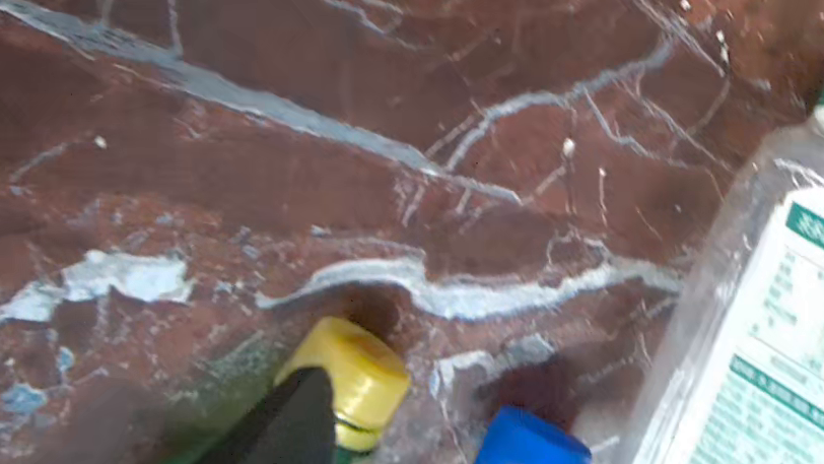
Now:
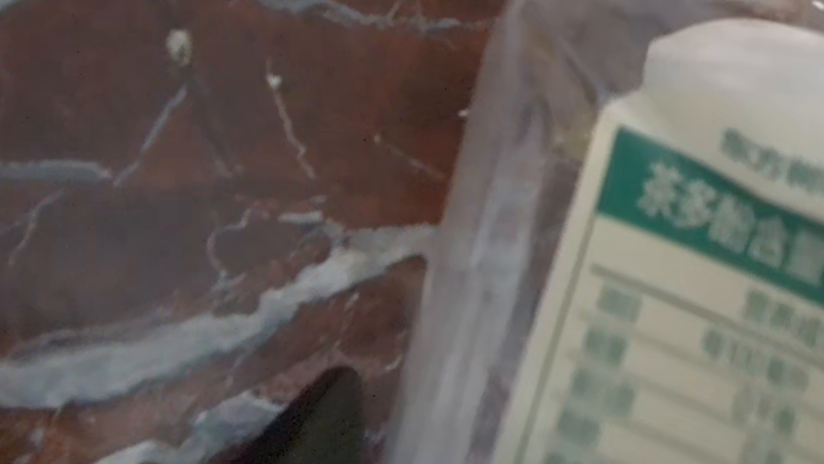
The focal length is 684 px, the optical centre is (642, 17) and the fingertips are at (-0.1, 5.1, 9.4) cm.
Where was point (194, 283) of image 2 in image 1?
[534, 265]
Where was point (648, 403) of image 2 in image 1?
[797, 290]
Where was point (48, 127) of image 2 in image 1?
[502, 170]
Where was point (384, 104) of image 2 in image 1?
[644, 195]
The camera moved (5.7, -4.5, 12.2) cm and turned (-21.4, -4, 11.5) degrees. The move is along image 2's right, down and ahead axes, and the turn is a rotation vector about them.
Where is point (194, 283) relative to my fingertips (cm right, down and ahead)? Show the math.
In image 1: (534, 265)
Lens distortion: small
Without the rotation = (534, 265) rotated by (21.4, 4, -11.5) degrees = (611, 11)
Shift in x = 611 - 194 = 417 px
Pixels from centre = 611 - 642 = -31 px
Depth = (focal length * move right - pixels from centre * move ahead) / shift = (684 * 5.7 - (-31) * 12.2) / 417 = (3898.8 - (-378.2)) / 417 = 4277 / 417 = 10.3 cm
Right of the camera ≈ -6.8 cm
Down from the camera ≈ 3.7 cm
Offset = (right, down, depth) - fingertips = (-6.8, 3.7, 10.3) - (-0.1, 5.1, 9.4) = (-6.7, -1.4, 0.9) cm
Between the fingers? no
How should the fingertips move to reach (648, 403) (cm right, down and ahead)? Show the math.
In image 1: (797, 290)
Lens distortion: small
Without the rotation = (797, 290) rotated by (21.4, 4, -11.5) degrees = (861, -13)
Shift in y = -13 - 403 = -416 px
Pixels from centre = -13 - 17 = -30 px
Depth = (focal length * move down - pixels from centre * move ahead) / shift = (684 * (-4.5) - (-30) * 12.2) / (-416) = (-3078 - (-366)) / (-416) = -2712 / (-416) = 6.5 cm
Right of the camera ≈ 0.1 cm
Down from the camera ≈ 3.4 cm
Offset = (right, down, depth) - fingertips = (0.1, 3.4, 6.5) - (-0.1, 5.1, 9.4) = (0.2, -1.7, -2.9) cm
Between the fingers? no
